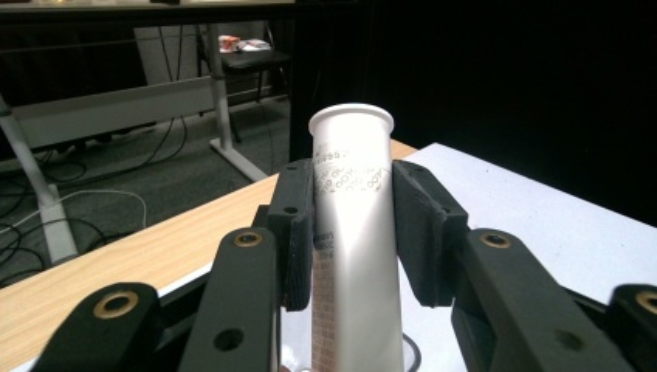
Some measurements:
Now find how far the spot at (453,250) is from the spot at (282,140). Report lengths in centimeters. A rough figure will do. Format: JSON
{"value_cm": 203}
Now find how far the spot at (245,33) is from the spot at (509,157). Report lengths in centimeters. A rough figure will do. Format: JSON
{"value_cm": 199}
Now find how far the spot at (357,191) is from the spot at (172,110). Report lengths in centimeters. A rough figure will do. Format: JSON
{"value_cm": 161}
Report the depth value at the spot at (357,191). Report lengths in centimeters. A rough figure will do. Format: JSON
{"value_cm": 10}
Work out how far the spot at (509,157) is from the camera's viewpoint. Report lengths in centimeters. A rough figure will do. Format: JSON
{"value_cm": 90}
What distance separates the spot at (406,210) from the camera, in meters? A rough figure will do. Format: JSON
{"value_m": 0.10}
